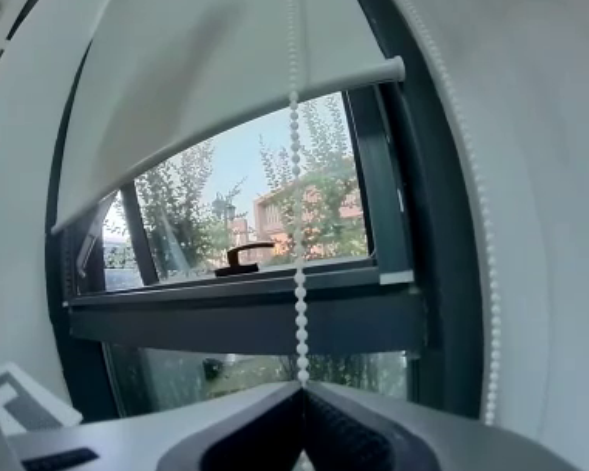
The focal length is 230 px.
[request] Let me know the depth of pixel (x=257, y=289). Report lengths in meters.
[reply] Approx. 0.249 m
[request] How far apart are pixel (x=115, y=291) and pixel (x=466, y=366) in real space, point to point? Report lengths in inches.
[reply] Approx. 20.5 in
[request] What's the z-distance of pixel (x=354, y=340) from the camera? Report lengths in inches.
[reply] Approx. 8.8 in
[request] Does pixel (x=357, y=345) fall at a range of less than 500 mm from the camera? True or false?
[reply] True
